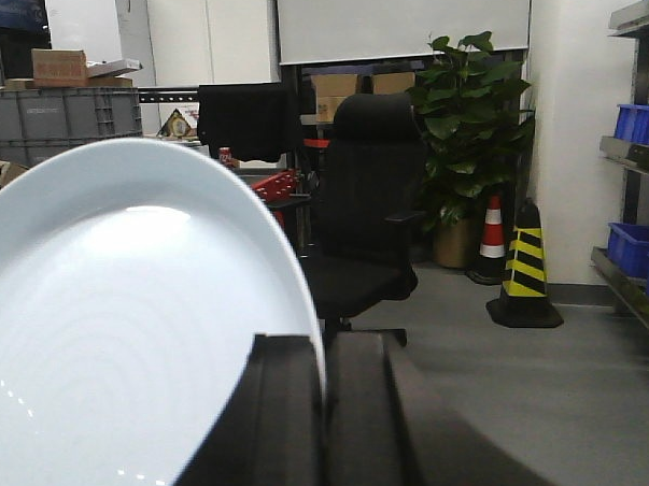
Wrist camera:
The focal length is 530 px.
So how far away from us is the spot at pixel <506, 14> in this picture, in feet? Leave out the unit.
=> 10
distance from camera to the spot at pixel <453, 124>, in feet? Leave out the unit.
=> 9
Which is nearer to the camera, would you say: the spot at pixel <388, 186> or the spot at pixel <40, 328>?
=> spot at pixel <40, 328>
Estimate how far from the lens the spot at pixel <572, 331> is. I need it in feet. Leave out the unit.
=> 8
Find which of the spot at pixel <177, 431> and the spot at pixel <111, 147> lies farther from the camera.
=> spot at pixel <111, 147>
